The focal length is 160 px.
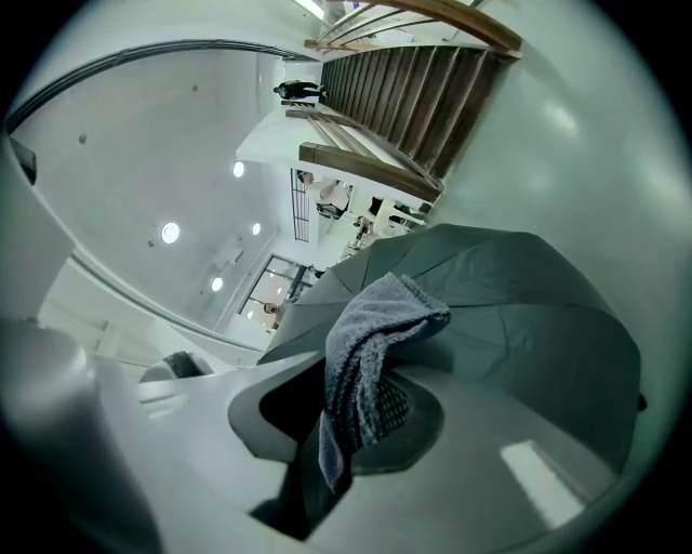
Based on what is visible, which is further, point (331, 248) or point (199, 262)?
point (331, 248)

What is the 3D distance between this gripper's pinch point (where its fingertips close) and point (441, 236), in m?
0.30

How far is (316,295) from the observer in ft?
1.17

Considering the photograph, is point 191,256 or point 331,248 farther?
point 331,248

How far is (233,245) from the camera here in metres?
6.01

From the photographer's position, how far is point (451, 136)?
2.936ft

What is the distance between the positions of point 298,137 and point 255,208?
232.93 inches

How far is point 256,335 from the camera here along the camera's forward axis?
611.2 centimetres

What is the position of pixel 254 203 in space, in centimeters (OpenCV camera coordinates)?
(-379.0, -305.7, 622.2)

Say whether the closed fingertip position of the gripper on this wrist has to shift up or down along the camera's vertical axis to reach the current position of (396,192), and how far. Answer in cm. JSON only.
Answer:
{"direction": "up", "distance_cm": 78.4}

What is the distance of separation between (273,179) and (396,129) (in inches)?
241.19

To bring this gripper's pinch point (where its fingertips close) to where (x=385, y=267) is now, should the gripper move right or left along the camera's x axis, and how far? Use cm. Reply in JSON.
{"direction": "right", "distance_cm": 8.6}

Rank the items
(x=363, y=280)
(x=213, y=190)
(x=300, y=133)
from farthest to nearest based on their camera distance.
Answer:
(x=213, y=190) > (x=300, y=133) > (x=363, y=280)

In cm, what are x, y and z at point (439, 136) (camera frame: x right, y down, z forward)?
(80.5, -115.9, 101.4)

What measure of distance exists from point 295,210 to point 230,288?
454.5 cm

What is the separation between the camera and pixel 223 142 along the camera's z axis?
12.068 feet

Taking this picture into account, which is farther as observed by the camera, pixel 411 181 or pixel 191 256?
pixel 191 256

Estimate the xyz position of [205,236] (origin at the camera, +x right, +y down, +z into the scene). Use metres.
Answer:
(-4.817, -1.368, 4.708)

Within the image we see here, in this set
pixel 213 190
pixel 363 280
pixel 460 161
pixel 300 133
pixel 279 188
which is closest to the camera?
pixel 363 280

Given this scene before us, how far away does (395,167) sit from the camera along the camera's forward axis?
1.20 metres

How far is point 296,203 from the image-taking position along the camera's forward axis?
6.64 meters

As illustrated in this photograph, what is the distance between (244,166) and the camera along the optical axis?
16.064 feet

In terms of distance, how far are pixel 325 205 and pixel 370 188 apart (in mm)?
951

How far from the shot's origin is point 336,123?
212.3 centimetres

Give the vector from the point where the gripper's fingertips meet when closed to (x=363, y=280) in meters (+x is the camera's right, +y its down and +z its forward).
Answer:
(0.045, -0.043, 0.193)

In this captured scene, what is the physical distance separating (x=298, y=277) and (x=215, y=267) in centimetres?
371.6

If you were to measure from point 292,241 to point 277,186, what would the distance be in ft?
9.67
